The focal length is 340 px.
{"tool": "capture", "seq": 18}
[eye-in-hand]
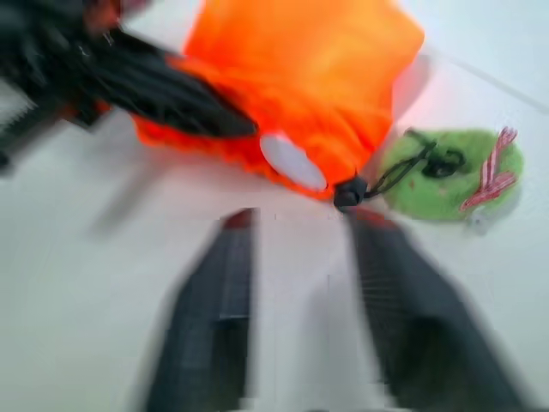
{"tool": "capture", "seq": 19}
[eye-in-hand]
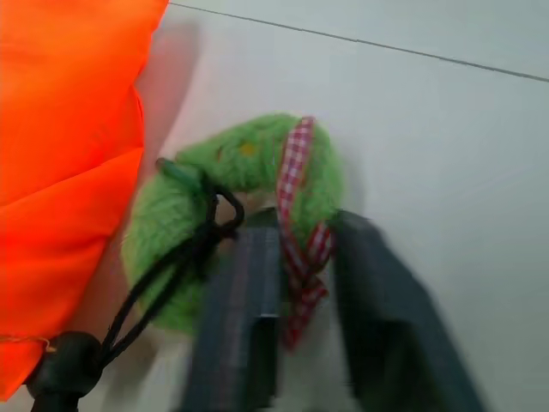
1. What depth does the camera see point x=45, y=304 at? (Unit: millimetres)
around 103mm
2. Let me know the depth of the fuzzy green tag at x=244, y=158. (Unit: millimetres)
around 103mm
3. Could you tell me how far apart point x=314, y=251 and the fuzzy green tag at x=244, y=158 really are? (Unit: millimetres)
around 36mm
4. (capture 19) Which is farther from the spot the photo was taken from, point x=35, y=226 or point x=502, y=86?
point x=502, y=86
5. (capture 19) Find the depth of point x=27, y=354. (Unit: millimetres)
around 96mm
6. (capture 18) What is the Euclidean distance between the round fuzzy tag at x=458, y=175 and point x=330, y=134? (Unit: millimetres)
around 72mm
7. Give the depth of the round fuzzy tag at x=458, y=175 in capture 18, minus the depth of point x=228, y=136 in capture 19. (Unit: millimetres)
63mm
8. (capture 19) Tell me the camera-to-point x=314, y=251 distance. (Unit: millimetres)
around 87mm
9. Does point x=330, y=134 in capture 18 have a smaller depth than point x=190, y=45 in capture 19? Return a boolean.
true
